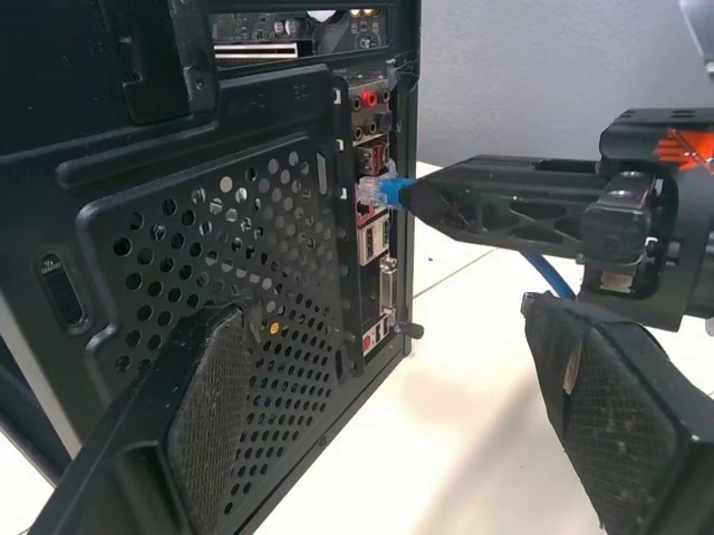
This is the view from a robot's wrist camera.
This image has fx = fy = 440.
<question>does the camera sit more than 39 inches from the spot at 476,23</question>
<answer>no</answer>
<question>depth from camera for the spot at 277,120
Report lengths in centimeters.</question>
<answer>Roughly 14.7 centimeters from the viewpoint.</answer>
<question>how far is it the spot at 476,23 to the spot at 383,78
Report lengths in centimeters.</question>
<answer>Estimated: 48.0 centimeters.</answer>
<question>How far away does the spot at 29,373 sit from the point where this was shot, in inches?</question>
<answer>The camera is 4.3 inches from the spot at 29,373.</answer>
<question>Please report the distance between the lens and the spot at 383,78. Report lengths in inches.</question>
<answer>It's about 7.6 inches away.</answer>
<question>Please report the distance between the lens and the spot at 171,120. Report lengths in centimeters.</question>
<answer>11.6 centimeters.</answer>
